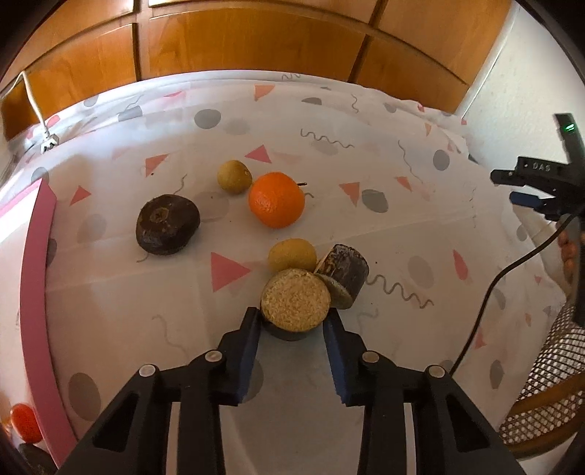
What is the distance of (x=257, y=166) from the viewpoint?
19.1 centimetres

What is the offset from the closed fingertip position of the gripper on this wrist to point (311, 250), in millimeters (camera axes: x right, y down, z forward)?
(12, -37, 3)

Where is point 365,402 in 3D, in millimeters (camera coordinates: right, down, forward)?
(25, 50, 62)

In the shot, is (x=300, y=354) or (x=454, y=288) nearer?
(x=300, y=354)

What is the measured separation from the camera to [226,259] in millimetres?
140

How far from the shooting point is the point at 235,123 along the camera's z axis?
0.215 metres

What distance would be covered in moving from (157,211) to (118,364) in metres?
0.097

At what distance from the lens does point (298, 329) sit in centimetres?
10.4

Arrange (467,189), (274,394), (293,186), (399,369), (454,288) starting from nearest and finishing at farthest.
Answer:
(399,369) → (274,394) → (293,186) → (454,288) → (467,189)

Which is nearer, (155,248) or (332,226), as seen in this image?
(155,248)

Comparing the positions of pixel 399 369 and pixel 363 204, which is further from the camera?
pixel 363 204

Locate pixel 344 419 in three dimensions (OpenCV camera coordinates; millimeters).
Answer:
(31, 95, 101)

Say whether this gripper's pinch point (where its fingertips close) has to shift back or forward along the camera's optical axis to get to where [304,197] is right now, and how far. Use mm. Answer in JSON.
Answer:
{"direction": "forward", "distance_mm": 21}

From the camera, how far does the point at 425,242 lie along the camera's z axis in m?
0.189

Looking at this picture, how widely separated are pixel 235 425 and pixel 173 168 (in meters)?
0.200

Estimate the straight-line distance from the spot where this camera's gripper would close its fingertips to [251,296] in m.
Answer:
0.025

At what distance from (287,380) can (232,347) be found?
0.047 meters

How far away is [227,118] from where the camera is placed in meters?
0.213

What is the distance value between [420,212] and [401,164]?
0.082 m

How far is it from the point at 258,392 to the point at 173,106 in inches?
11.05

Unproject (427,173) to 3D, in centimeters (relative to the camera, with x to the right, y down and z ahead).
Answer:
(18.7, -11.1, 25.1)

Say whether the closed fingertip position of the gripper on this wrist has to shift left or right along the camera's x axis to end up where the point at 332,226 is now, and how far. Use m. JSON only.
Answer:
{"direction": "right", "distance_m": 0.033}

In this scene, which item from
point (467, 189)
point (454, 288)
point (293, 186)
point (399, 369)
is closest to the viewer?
point (399, 369)

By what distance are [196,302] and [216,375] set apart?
62mm

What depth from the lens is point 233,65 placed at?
25.9 centimetres

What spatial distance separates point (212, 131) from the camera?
204mm

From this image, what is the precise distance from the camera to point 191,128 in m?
0.199
